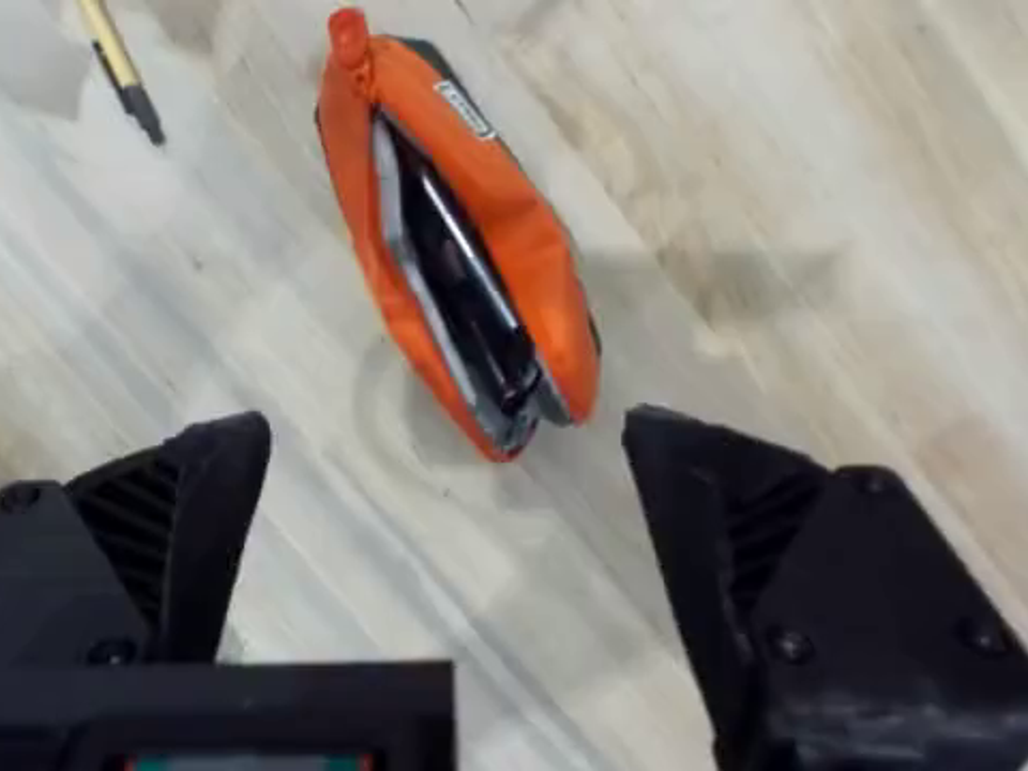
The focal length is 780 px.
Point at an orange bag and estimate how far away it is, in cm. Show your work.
Location: (459, 234)
Edges: (363, 267), (528, 180)
Apparent span = √((528 − 363)² + (267 − 180)²) = 187 px
Physical span ≈ 9.7 cm
Depth = focal length × physical span / apparent span = 780 × 9.7 / 187 = 40.5 cm
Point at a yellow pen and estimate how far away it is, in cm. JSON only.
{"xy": [112, 52], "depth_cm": 44.1}
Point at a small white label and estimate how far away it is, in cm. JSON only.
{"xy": [478, 125], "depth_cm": 39.2}
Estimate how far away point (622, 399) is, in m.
0.459
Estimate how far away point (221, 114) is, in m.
0.448
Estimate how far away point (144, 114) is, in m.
0.447
